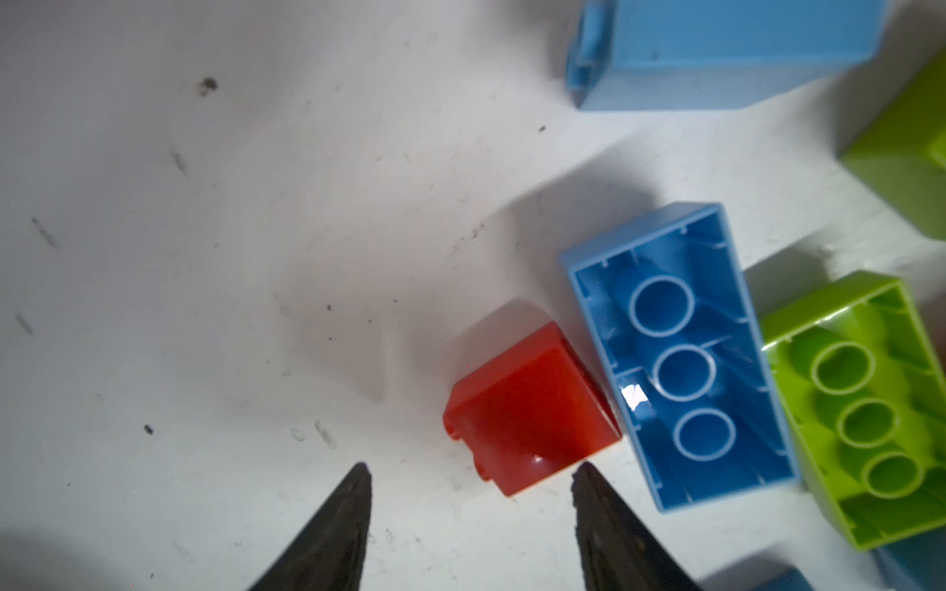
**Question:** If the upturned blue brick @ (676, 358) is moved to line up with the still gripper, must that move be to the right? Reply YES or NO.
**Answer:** NO.

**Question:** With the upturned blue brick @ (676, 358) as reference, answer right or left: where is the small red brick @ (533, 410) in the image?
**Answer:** Left.

